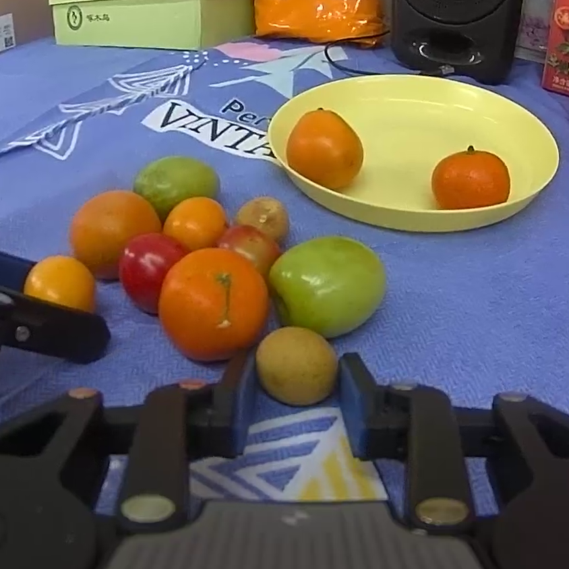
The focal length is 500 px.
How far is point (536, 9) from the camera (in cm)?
46.7
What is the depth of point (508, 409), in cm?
8.2
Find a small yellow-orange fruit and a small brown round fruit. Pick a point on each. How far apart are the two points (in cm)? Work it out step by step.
Small yellow-orange fruit: at (60, 282), depth ≈ 17.6 cm
Small brown round fruit: at (296, 365), depth ≈ 15.2 cm
Difference across the image ≈ 9.2 cm
Depth difference = 17.6 − 15.2 = 2.4 cm
Total distance = √(difference across the image² + depth difference²) = √(9.2² + 2.4²) = 9.5 cm
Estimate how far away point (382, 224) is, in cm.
25.0
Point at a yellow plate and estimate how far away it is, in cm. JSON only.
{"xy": [525, 127], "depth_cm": 31.4}
